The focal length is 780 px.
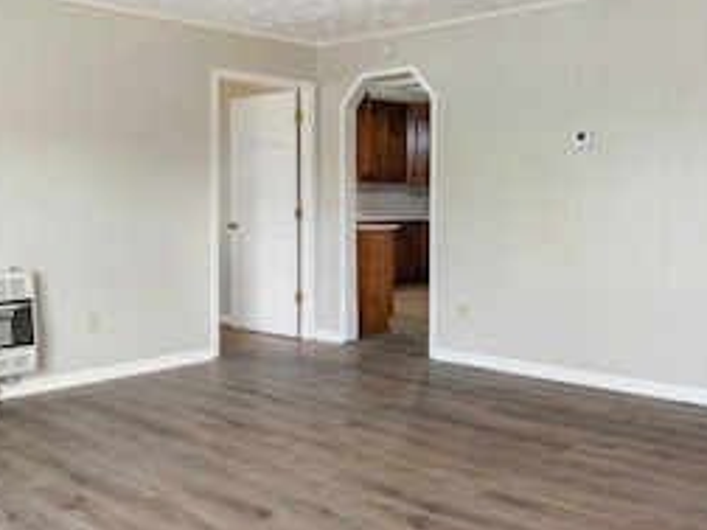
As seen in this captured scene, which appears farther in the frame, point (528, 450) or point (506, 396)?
point (506, 396)

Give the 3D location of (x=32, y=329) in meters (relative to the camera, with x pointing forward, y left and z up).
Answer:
(5.03, 1.93, -0.37)

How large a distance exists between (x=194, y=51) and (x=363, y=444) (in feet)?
10.7

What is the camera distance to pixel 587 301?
4.96 meters

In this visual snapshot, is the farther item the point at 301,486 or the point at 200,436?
the point at 200,436

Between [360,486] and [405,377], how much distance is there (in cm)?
198

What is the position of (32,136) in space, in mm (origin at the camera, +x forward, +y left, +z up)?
(5068, 1982, 828)

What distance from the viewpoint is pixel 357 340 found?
21.8 feet

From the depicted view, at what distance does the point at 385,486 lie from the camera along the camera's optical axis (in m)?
3.40

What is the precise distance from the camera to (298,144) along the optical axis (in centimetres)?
667

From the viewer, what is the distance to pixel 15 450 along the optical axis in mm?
4087

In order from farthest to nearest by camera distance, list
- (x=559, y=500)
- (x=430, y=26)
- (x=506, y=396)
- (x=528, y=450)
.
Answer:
(x=430, y=26) → (x=506, y=396) → (x=528, y=450) → (x=559, y=500)

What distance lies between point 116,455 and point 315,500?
1179 mm

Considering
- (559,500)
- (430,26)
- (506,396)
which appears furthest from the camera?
(430,26)

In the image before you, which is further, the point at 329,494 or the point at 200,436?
the point at 200,436

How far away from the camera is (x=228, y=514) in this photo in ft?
10.4

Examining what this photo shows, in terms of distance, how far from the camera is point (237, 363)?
5926 mm

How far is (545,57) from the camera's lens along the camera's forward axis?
5.06 metres

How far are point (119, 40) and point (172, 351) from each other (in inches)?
86.9

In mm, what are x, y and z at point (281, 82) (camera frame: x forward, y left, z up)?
(6362, 552, 1507)

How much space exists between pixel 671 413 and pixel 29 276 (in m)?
3.93

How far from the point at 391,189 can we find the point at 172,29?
15.8 feet

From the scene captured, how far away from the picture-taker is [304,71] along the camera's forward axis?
21.3ft
